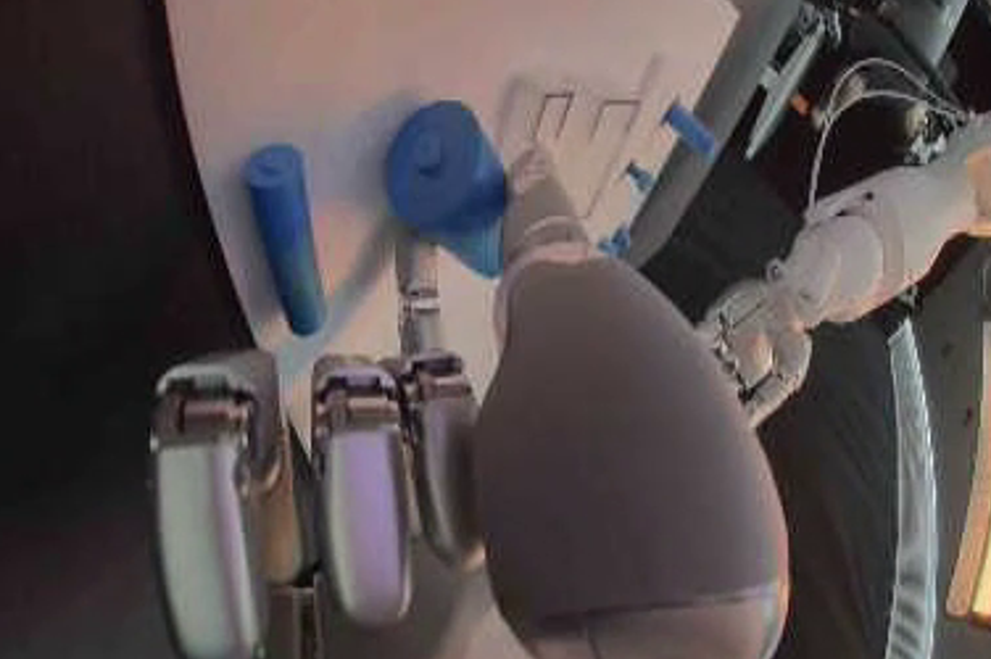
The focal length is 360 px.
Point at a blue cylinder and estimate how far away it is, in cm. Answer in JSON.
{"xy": [272, 175], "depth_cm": 7.2}
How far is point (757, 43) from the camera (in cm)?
34.1
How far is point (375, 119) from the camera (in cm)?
9.5
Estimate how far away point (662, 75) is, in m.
0.204
